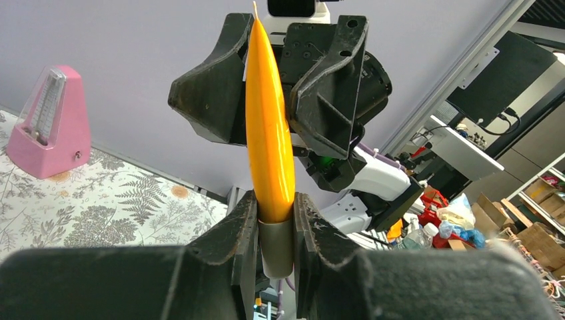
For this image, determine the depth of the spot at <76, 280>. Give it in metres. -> Around 0.031 m.
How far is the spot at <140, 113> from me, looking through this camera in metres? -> Around 0.688 m.
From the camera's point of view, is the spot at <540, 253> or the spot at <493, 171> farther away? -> The spot at <540, 253>.
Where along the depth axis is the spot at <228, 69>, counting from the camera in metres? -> Around 0.187 m.
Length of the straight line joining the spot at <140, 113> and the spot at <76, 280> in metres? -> Around 0.745 m.
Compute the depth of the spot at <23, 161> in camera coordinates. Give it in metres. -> Around 0.518 m.
